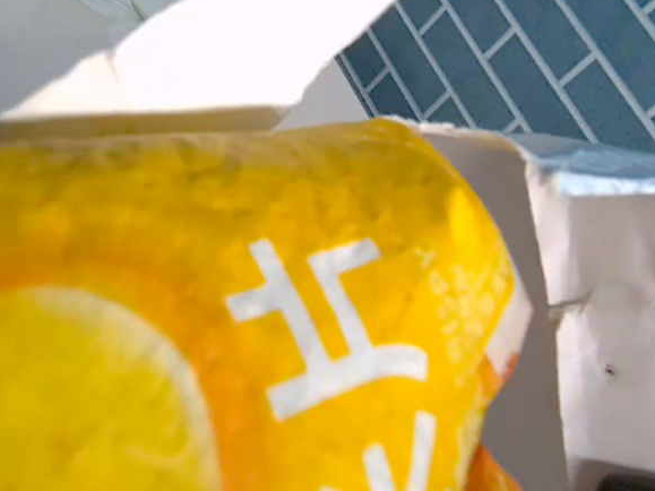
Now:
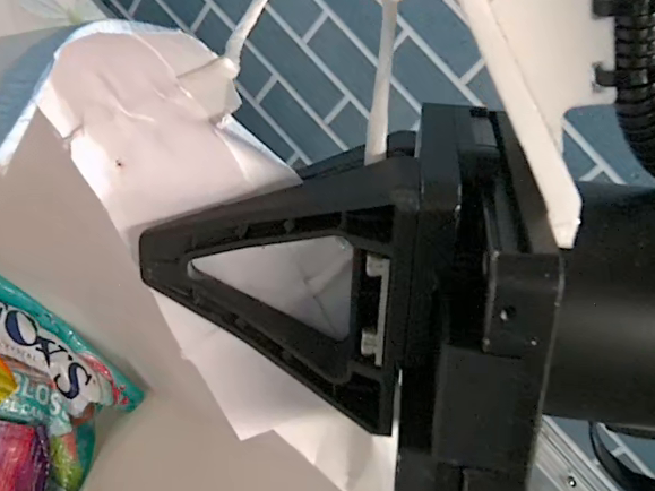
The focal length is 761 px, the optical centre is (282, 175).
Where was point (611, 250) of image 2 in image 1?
moved
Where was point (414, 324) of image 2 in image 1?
moved
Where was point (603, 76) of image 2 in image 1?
moved
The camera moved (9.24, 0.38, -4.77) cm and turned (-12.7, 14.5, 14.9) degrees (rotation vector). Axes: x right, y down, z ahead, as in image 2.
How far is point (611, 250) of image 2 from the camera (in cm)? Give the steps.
In image 1: it moved, so can't triangulate
Depth by eye ≈ 17.1 cm
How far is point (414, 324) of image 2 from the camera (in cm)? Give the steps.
In image 1: it moved, so can't triangulate
Depth by eye ≈ 17.6 cm
